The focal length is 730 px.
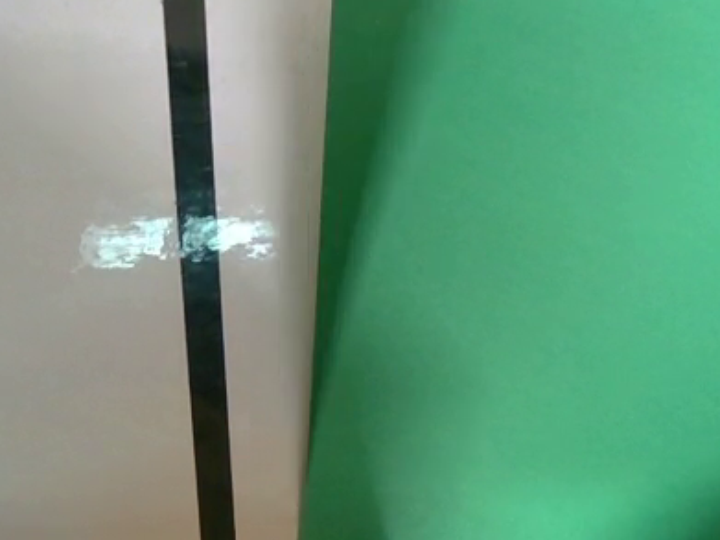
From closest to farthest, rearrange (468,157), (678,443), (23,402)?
(23,402) → (468,157) → (678,443)

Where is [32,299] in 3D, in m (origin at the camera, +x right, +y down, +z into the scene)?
(-0.030, 0.003, 0.066)

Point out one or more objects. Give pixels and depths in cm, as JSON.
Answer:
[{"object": "paper", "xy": [590, 303], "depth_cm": 9.9}]

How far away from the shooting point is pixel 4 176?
0.210ft

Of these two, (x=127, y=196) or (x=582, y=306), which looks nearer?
(x=127, y=196)

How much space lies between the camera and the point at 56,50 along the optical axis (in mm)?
65

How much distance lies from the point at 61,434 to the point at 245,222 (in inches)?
1.08

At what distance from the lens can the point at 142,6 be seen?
2.69 inches

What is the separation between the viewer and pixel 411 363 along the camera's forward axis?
0.288 ft

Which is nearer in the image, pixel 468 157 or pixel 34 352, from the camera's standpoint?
pixel 34 352

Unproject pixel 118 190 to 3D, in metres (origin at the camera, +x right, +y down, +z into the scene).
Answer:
(-0.022, -0.007, 0.069)

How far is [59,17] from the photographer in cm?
6.5

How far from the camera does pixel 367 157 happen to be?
8.2cm

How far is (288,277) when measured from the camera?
79 millimetres

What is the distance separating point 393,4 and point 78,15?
0.032 meters

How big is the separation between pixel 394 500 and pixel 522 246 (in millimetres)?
36

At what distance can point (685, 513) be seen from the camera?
0.382 ft

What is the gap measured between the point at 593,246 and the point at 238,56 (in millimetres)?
52
